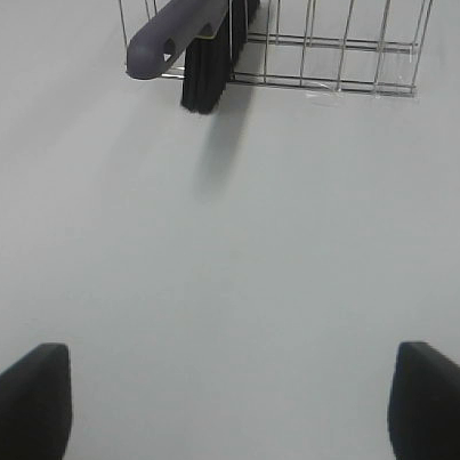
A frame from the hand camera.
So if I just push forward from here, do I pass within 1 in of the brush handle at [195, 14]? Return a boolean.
false
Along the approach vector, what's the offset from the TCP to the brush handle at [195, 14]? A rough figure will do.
About 15 in along the axis.
